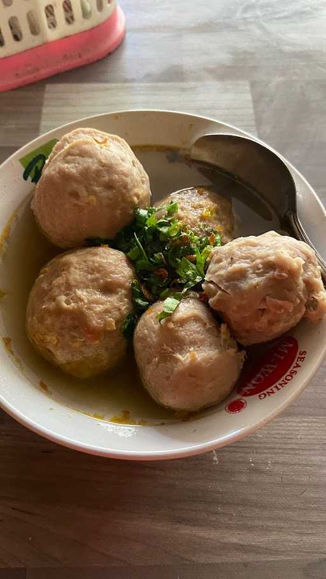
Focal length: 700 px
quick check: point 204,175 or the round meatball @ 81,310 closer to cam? The round meatball @ 81,310 is closest.
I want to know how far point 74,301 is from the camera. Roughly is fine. 32 centimetres or so.
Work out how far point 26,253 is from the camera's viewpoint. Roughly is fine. Somewhere near 37 centimetres.
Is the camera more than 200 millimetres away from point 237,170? yes
